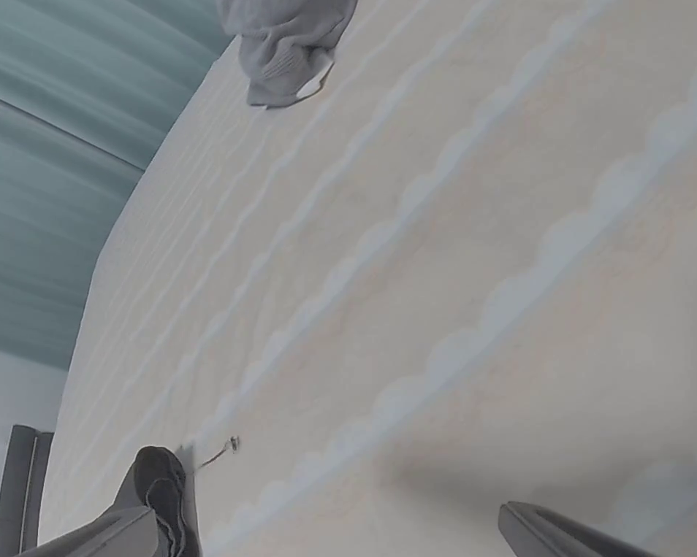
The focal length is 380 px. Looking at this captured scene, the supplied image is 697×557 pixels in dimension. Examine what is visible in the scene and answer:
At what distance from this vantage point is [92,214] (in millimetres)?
1535

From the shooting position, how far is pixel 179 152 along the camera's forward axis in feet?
2.557

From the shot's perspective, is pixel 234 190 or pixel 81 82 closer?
pixel 234 190

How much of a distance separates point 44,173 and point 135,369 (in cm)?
153.4

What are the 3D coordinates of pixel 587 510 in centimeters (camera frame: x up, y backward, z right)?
(-6.0, -8.1, 6.6)

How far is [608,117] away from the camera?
124 mm

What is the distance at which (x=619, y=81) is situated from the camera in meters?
0.124

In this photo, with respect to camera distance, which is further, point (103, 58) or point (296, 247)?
point (103, 58)

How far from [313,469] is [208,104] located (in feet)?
2.640

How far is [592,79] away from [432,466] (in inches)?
6.44

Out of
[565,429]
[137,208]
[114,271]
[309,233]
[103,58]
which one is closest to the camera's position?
[565,429]

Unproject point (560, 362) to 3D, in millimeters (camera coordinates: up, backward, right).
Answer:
(-24, -105, 65)

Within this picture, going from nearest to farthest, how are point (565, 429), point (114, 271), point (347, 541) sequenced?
point (565, 429), point (347, 541), point (114, 271)

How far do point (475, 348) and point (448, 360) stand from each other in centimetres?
1.1

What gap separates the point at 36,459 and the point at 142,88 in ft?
6.953

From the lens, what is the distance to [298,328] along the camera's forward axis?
20.4 centimetres

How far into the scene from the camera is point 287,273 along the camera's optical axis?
0.234m

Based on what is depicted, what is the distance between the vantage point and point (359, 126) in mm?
246

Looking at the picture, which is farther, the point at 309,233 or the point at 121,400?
the point at 121,400

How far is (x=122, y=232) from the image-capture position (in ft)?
3.361

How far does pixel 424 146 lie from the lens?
19.1cm

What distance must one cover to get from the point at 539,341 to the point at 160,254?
52.1 cm

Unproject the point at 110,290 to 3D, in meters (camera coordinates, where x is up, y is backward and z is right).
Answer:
(-0.015, -0.767, -0.540)
